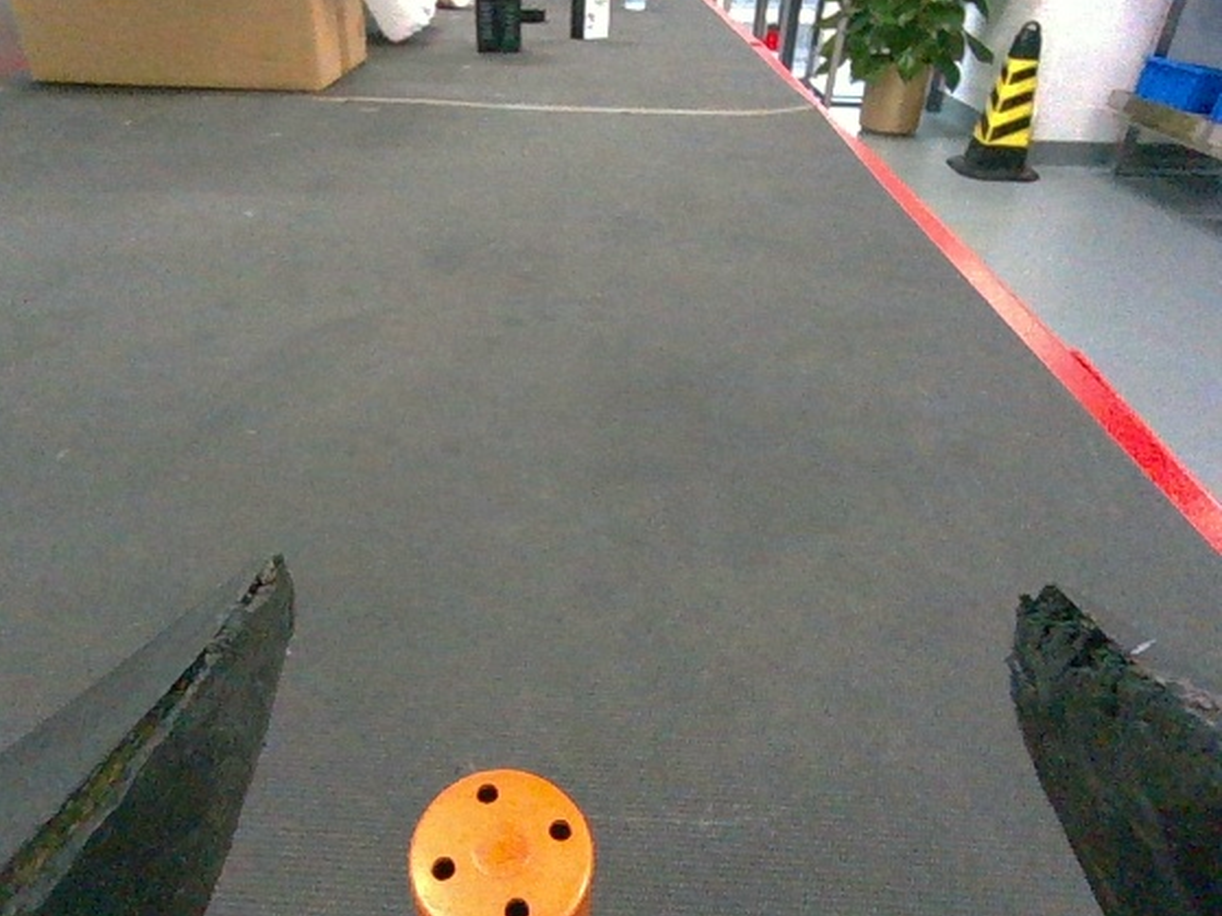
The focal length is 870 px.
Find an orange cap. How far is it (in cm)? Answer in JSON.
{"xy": [501, 849], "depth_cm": 21.7}
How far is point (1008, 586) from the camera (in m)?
0.420
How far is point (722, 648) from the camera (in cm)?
37.9
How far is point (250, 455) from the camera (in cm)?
50.1
